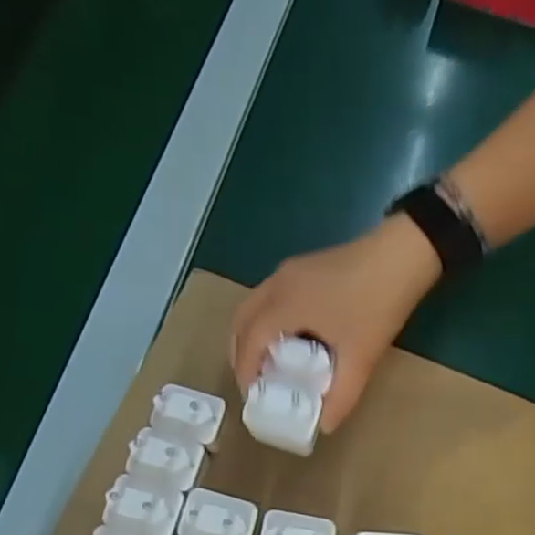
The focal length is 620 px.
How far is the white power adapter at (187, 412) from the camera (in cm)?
35.2
